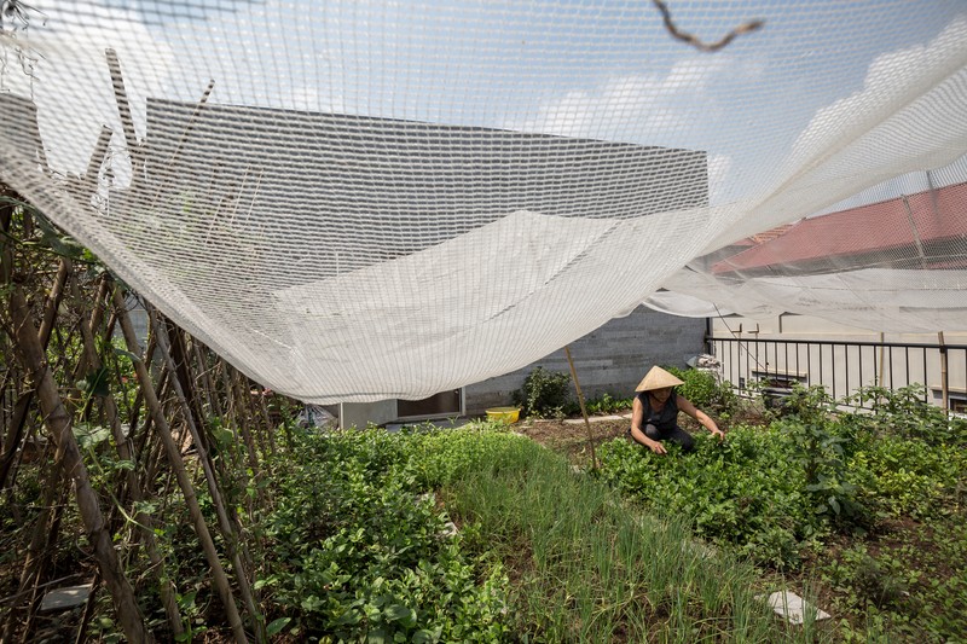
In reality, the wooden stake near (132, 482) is 0.05 m wide.
